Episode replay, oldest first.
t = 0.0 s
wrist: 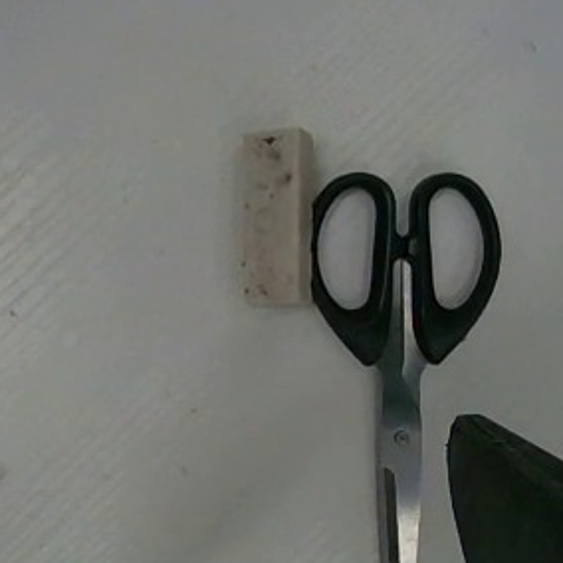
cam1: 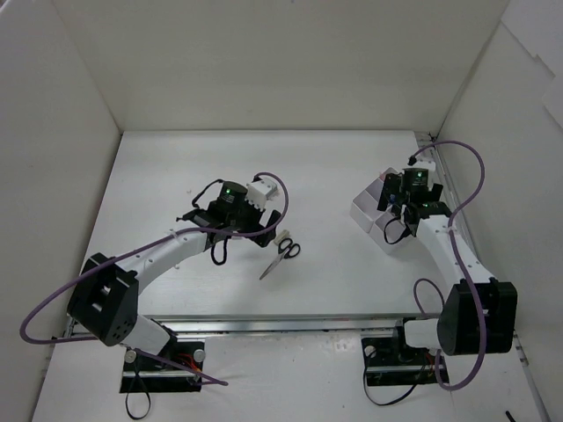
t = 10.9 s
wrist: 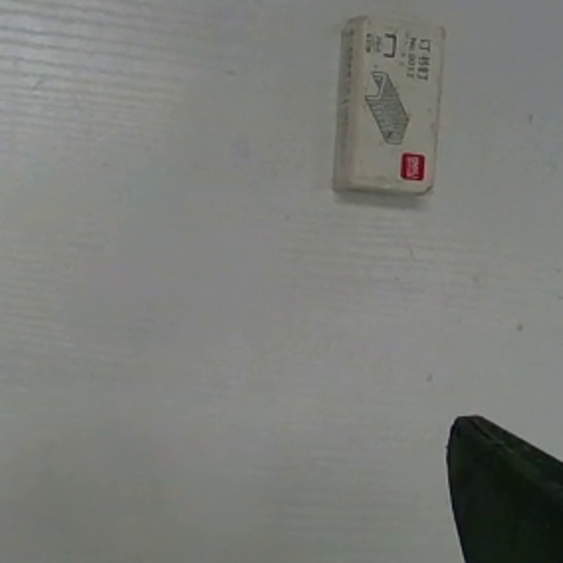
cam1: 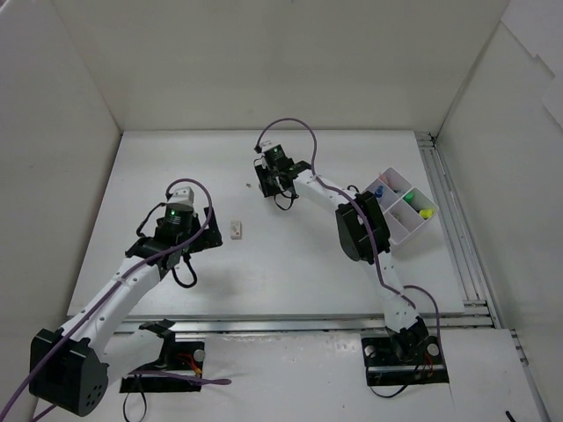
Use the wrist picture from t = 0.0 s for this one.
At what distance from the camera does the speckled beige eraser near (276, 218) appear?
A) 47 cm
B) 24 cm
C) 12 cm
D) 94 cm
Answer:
B
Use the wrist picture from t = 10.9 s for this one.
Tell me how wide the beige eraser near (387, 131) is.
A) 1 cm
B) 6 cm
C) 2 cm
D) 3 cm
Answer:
D
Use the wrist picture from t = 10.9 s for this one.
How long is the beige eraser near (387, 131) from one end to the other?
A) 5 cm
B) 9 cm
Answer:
A
